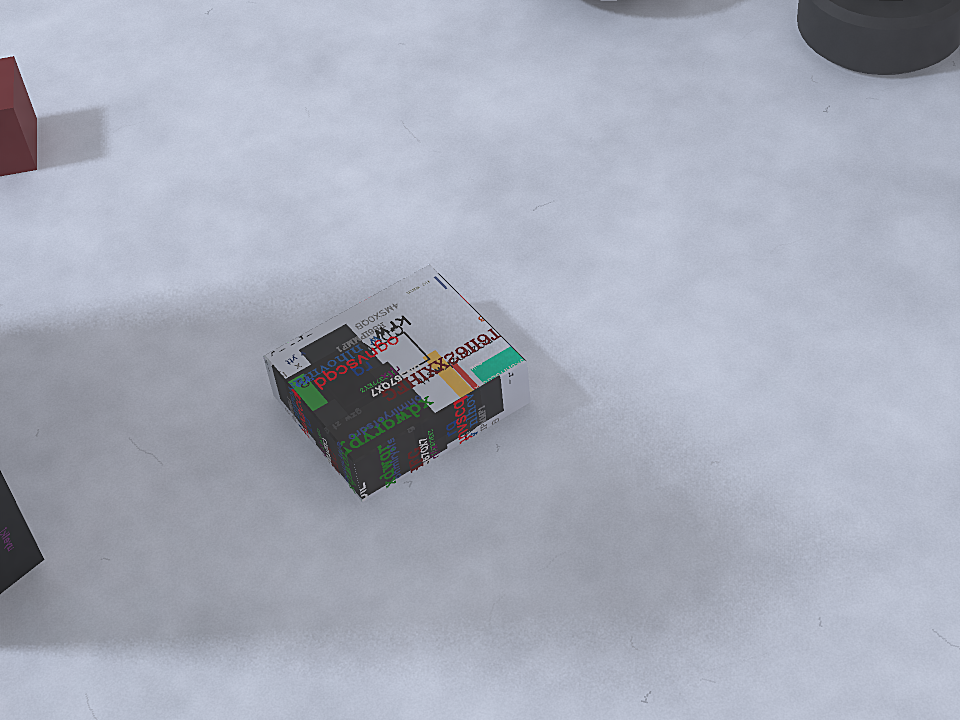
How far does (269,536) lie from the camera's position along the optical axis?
2.150ft

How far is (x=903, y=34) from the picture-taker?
787 millimetres

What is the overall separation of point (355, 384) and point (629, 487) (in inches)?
4.70

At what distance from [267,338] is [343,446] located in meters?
0.099

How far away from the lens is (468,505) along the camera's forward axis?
65.8 cm

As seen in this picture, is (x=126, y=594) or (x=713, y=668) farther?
(x=126, y=594)

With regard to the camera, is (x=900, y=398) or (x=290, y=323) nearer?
(x=900, y=398)

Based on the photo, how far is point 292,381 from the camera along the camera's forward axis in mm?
671

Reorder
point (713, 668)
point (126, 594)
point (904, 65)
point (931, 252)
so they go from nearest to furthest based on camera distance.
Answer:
1. point (713, 668)
2. point (126, 594)
3. point (931, 252)
4. point (904, 65)

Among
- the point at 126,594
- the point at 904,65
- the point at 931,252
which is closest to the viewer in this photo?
the point at 126,594

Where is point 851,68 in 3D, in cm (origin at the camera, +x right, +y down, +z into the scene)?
(18.5, -14.5, 80.9)

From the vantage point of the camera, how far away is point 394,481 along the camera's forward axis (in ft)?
2.185

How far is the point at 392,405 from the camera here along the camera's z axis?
0.659 metres

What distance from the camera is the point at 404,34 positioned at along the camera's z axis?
0.862m

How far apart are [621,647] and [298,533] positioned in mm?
139

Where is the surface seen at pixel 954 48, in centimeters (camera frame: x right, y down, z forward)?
(23.7, -15.5, 81.1)

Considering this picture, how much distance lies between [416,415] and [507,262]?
0.119 metres

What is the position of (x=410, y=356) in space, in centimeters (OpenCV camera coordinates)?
(-2.9, -0.1, 67.6)

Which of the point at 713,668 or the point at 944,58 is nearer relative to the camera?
the point at 713,668

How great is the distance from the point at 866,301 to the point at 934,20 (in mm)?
164

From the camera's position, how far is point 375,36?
0.862 meters

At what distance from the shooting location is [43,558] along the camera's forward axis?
654 mm

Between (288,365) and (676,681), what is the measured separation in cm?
20.7
